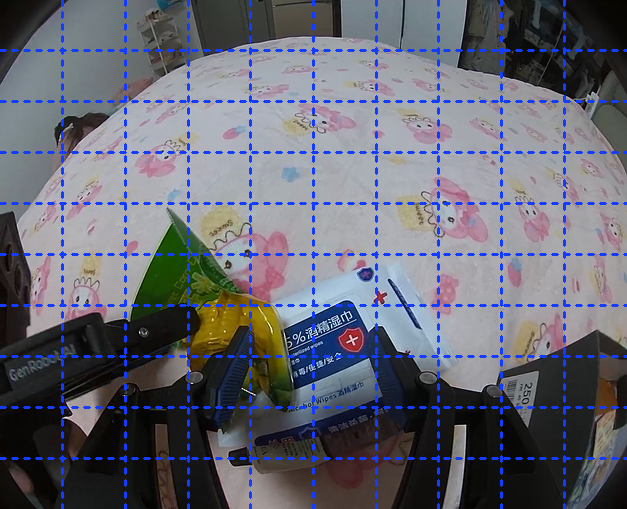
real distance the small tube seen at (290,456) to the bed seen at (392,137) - 13.3 inches
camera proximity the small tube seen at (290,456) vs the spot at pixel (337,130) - the small tube seen at (290,456)
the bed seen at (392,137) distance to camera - 10.3 inches
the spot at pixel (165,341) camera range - 4.0 inches
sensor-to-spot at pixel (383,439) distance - 4.8 inches
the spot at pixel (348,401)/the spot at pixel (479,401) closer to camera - the spot at pixel (479,401)
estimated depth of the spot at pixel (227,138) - 10.5 inches
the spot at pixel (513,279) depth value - 6.7 inches
